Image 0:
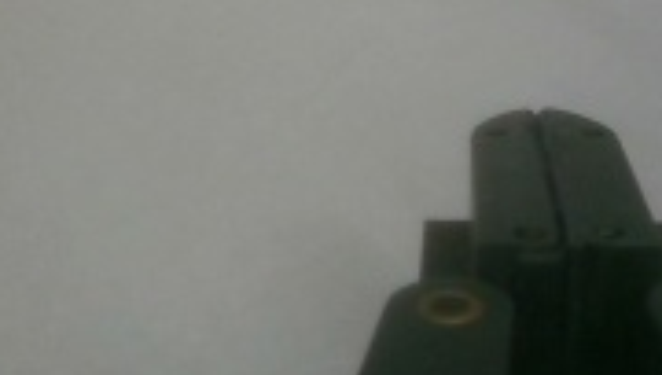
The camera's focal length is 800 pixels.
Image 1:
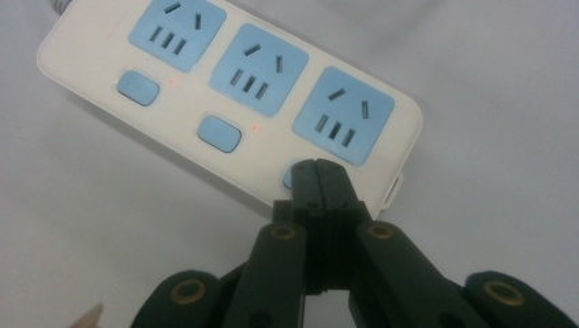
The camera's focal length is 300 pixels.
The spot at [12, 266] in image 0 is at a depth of seven inches.
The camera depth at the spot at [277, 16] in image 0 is seven inches.
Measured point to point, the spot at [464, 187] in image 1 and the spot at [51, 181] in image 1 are eight inches apart.
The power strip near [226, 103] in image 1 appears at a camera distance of five inches.
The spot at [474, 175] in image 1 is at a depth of six inches.
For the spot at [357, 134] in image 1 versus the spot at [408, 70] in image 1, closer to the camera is the spot at [357, 134] in image 1.
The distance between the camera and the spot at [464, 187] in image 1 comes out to six inches.
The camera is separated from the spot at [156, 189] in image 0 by seven inches.
